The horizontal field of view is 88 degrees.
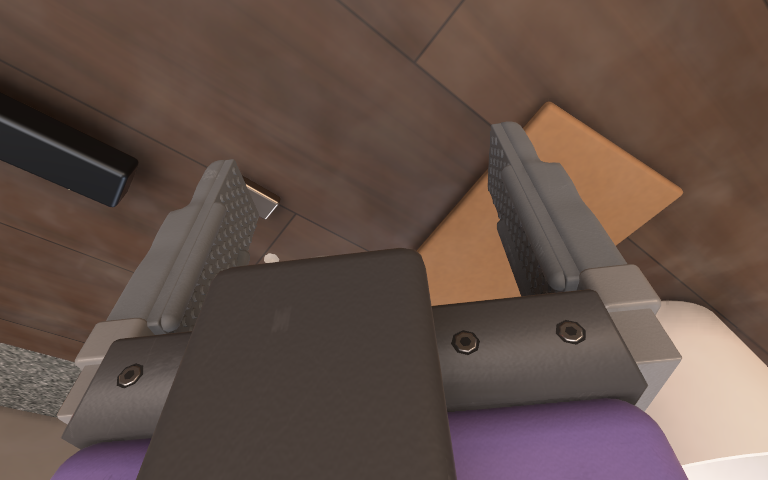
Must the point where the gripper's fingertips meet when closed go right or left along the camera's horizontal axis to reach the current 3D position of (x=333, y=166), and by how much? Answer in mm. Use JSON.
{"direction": "left", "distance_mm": 23}

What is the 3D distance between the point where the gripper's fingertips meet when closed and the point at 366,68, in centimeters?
7.5

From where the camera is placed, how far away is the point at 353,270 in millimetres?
55

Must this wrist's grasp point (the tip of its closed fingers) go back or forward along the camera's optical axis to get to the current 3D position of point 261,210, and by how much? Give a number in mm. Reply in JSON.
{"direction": "forward", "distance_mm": 94}

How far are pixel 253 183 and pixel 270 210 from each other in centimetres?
1.9

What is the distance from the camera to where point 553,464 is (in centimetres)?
5.3

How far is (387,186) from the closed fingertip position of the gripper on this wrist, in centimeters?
9.5

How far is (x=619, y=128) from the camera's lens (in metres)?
0.228

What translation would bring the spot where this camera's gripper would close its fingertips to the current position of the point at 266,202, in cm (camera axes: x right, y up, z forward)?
(-6.5, -0.3, 9.0)

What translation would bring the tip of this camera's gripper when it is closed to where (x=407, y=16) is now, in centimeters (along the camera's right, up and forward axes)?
(1.8, 7.8, 3.0)

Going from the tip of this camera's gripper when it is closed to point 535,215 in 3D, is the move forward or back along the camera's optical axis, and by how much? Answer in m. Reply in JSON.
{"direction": "back", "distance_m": 0.051}

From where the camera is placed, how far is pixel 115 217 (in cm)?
26.0

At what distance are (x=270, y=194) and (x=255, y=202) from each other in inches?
0.41

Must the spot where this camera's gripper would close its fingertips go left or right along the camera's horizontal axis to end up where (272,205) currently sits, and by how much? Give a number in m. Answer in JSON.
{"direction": "left", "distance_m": 0.062}

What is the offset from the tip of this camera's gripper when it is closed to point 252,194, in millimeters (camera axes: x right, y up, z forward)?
(-73, 1, 86)

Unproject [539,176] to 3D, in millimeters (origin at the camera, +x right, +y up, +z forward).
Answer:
(45, 18, 115)

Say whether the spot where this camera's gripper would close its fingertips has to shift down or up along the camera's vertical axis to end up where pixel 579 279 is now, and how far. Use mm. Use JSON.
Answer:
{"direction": "down", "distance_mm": 35}

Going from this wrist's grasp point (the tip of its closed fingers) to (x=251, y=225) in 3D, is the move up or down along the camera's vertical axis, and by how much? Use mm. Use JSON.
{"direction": "down", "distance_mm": 21}

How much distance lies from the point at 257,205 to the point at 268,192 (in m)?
0.011

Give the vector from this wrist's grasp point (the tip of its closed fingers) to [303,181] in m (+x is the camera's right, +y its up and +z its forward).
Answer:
(-0.043, 0.010, 0.090)
